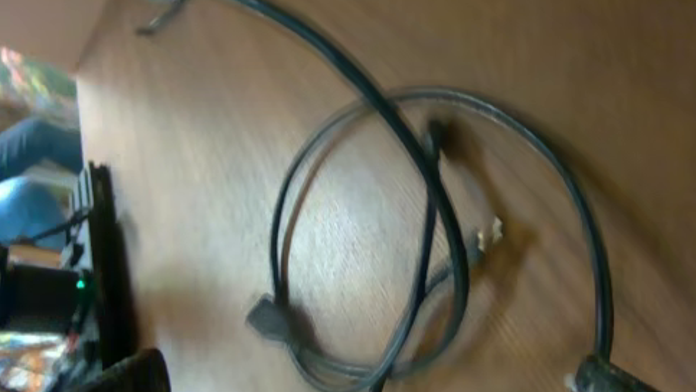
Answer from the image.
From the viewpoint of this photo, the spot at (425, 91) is 0.259 meters away.
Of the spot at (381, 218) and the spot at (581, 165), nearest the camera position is the spot at (581, 165).
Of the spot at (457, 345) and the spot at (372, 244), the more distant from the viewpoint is the spot at (372, 244).
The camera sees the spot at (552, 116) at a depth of 0.204 meters.
